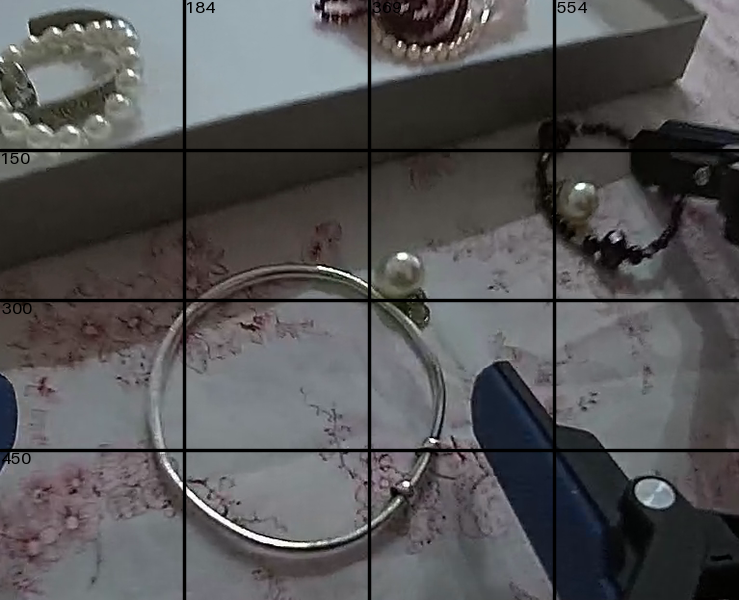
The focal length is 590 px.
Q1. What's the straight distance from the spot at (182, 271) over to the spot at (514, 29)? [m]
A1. 0.175 m

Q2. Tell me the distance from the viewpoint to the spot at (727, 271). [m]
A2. 0.175 m

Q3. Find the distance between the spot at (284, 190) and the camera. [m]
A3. 0.168 m

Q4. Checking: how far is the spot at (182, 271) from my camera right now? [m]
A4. 0.152 m

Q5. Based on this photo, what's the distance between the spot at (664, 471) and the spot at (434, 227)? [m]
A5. 0.095 m

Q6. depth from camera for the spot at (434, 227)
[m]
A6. 0.170 m

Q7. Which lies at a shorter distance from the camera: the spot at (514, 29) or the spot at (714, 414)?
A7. the spot at (714, 414)

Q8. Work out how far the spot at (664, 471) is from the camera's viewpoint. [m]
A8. 0.137 m

